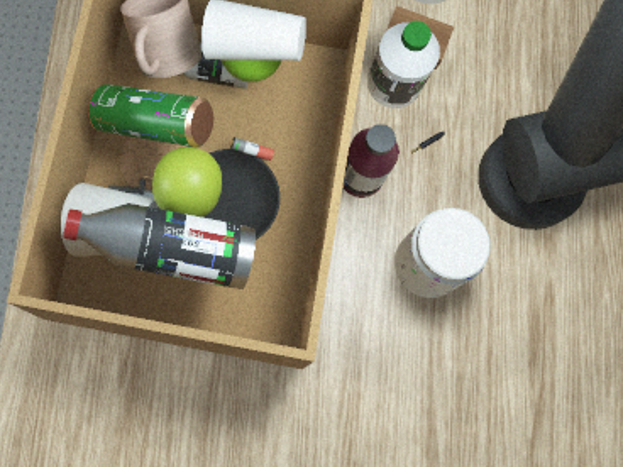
| distant one of the spot at pixel column 329, row 83, the jar seen at column 442, row 252 | the spot at pixel column 329, row 83 |
| camera range to the bottle seen at column 369, row 159 | 37in |
| est. distance the bottle seen at column 369, row 159 to the mug seen at column 161, row 32 | 10in |
| range to the mug seen at column 161, row 32 | 38in |
